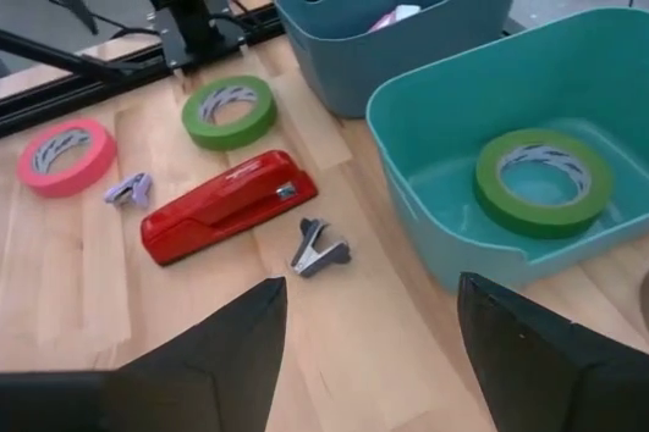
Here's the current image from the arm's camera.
* **the stapler near x=264, y=187 distance from lens:** 0.394 metres
* **fingertips to the green tape roll near x=544, y=147:** 0.363 metres
